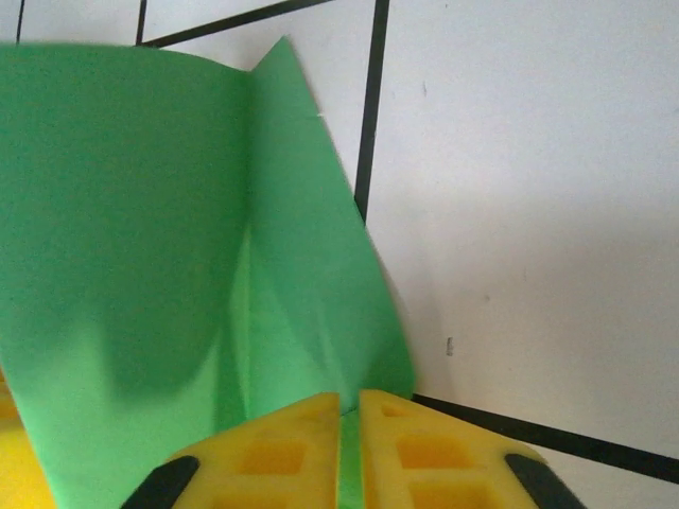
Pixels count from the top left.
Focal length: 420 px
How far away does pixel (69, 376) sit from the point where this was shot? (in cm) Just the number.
9
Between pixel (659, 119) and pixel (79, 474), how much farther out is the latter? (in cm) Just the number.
2
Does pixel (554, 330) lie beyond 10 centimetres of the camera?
no
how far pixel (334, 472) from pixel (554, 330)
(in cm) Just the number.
5
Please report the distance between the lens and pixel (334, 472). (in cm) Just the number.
6
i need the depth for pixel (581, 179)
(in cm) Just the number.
8
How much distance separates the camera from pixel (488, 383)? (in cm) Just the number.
8
